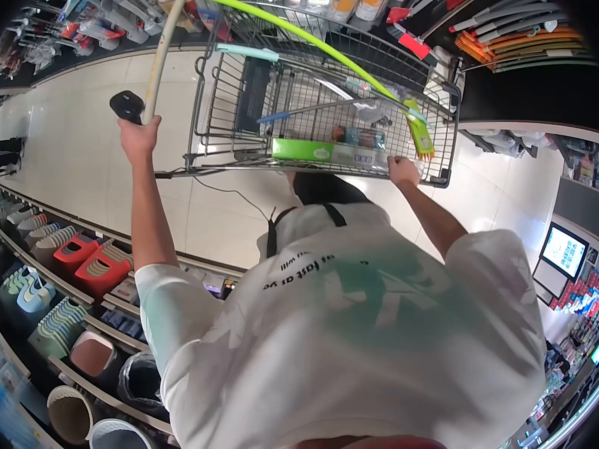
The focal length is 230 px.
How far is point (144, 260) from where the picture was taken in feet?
0.950

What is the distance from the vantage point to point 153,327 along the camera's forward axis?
0.239m

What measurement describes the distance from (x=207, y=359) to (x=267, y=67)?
0.793 metres

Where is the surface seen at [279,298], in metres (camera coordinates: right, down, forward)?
(-0.027, 0.103, 0.307)

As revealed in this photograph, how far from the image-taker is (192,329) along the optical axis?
0.841 ft

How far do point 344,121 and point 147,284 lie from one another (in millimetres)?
877

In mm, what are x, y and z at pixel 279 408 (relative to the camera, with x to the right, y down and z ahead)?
(-17, 170, 163)

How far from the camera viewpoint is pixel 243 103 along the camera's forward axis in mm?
585

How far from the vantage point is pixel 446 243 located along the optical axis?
369mm

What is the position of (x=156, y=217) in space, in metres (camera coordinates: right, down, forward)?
(-0.245, -0.014, 0.342)

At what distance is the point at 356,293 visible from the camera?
247mm

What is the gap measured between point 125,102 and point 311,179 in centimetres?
62.4

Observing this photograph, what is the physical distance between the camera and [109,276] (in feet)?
3.416

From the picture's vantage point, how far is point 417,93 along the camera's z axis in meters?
0.721

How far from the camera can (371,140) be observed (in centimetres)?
83.0

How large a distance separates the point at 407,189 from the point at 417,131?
14.00 inches

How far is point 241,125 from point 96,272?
131.6 cm
